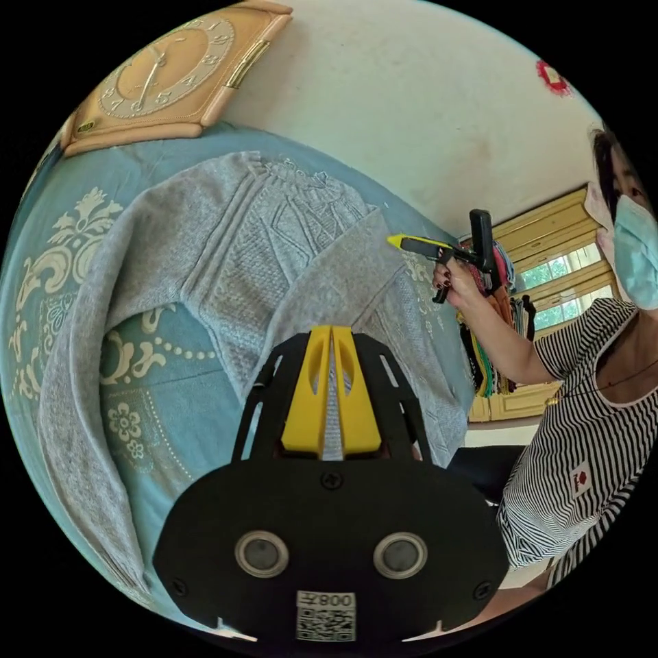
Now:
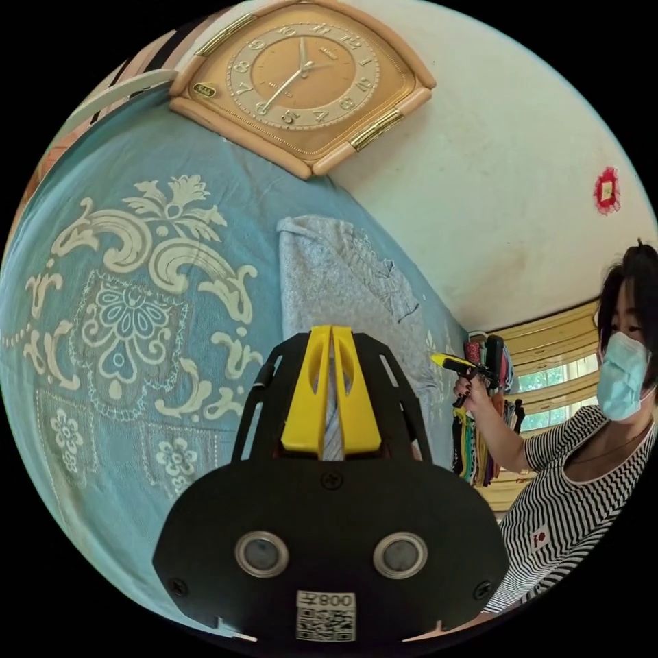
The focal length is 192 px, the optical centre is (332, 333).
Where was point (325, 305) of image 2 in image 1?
[234, 231]
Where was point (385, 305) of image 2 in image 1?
[323, 215]
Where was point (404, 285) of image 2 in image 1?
[347, 192]
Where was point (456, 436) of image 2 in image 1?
[466, 343]
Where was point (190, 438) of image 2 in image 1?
[129, 400]
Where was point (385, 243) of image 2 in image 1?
[316, 160]
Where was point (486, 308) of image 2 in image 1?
[465, 207]
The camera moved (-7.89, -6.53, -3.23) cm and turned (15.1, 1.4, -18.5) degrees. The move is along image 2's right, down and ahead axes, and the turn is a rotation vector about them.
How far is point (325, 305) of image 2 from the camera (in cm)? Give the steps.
Same point in image 1: (234, 231)
Lens distortion: too large to triangulate
Depth ≈ 25.8 cm
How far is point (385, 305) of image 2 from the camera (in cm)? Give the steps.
Same point in image 1: (323, 215)
Lens distortion: too large to triangulate
Depth ≈ 39.0 cm
